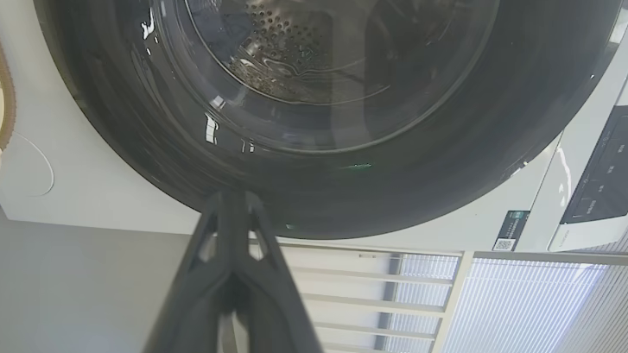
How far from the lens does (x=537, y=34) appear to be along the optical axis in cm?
34.5

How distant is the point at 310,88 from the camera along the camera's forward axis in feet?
1.406

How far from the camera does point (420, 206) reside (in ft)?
1.427

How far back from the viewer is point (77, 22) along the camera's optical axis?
0.325m

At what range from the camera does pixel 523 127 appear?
38.2 centimetres

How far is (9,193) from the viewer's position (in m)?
0.506

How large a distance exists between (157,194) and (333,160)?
220 millimetres

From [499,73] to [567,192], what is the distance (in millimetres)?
177

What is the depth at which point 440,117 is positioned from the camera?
0.406 m

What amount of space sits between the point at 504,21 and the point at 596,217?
0.267 meters

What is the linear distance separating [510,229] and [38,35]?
536 millimetres

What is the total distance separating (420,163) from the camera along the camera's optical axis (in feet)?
1.376

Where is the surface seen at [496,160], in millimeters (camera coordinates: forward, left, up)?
(402, -158, 15)

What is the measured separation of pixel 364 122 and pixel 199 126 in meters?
0.163

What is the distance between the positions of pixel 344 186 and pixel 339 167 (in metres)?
0.020

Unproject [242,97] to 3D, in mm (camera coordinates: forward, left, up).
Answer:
(436, 74, 81)

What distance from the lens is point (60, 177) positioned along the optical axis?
1.593 feet

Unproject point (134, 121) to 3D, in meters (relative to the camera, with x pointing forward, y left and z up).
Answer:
(0.379, 0.169, 0.051)
